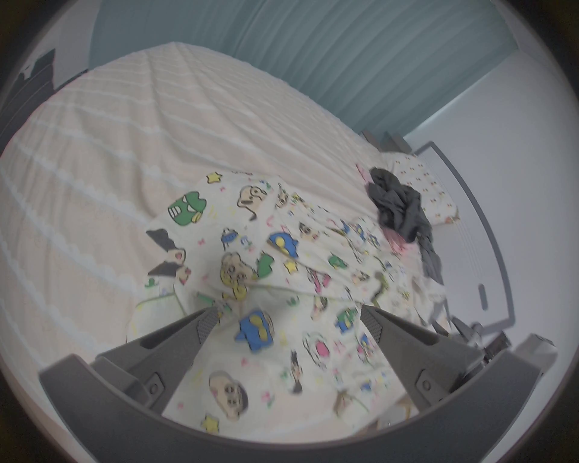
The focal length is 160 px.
Camera distance of point (x=225, y=107)?
Answer:
~31.3 cm
Find the depth of point (x=282, y=299).
Answer:
~19.6 cm
What distance is point (x=293, y=133) from the camera at?
Answer:
~42.3 cm
Distance from camera to point (x=224, y=223) minus distance to point (x=230, y=308): what is it?
Answer:
~2.7 cm
Which one is farther, camera-wise: point (x=232, y=108) or point (x=301, y=367)?
Answer:
Point (x=232, y=108)
